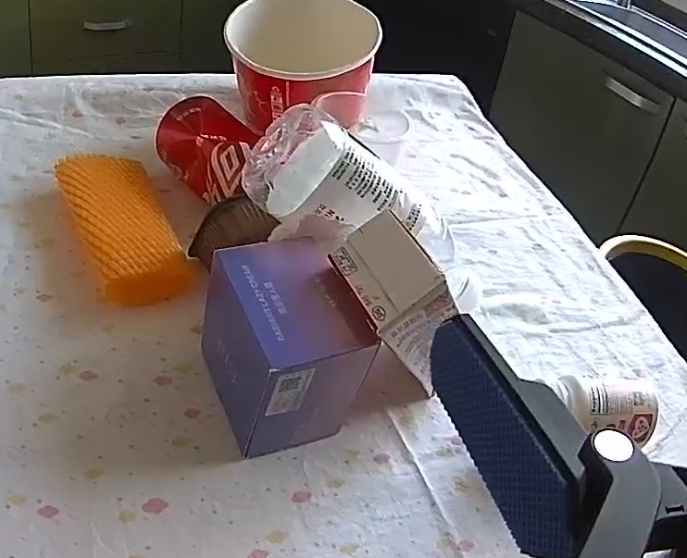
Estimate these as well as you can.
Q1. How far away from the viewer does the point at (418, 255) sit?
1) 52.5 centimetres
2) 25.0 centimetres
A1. 2) 25.0 centimetres

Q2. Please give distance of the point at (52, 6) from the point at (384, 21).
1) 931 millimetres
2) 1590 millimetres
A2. 1) 931 millimetres

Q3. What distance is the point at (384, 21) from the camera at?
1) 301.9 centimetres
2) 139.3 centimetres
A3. 2) 139.3 centimetres

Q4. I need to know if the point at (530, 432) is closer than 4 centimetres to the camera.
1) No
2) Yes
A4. 1) No

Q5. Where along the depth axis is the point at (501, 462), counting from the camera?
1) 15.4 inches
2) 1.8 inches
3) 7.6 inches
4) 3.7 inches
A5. 4) 3.7 inches

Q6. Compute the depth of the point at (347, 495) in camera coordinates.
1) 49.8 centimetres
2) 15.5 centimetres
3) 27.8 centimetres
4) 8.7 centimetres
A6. 3) 27.8 centimetres

